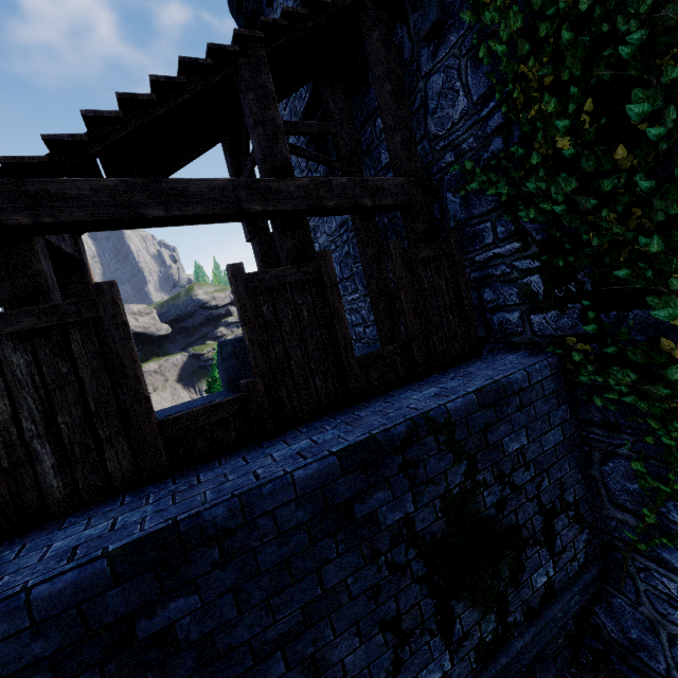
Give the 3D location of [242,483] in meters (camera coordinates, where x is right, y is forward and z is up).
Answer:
(-0.70, 2.44, -1.04)

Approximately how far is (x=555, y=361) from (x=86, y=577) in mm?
4385

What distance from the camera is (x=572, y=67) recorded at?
2986 millimetres

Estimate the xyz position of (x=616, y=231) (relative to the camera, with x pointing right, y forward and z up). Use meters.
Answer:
(2.46, 3.01, 0.96)

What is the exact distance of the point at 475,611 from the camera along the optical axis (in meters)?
3.13

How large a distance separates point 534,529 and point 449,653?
1426 mm

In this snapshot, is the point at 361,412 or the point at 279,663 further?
the point at 361,412

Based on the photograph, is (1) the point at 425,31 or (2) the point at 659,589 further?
(1) the point at 425,31

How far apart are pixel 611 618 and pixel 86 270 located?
7894mm

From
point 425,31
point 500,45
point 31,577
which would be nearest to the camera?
point 31,577

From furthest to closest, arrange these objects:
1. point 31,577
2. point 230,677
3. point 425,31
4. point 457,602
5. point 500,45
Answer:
point 425,31 → point 500,45 → point 457,602 → point 230,677 → point 31,577

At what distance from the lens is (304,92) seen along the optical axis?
8.35 metres

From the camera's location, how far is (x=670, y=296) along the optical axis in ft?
9.22

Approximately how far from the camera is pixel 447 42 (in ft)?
14.0

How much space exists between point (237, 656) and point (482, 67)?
5.96m

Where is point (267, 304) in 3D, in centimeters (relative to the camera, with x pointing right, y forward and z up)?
(-71, 337, 34)

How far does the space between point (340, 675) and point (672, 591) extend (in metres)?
3.51

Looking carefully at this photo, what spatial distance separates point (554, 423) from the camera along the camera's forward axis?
12.2 ft

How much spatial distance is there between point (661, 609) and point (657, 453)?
183 centimetres

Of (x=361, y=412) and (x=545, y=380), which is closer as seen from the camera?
(x=361, y=412)

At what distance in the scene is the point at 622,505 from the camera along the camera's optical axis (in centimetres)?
370

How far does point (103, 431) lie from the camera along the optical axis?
2.74m

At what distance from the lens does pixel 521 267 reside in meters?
4.10
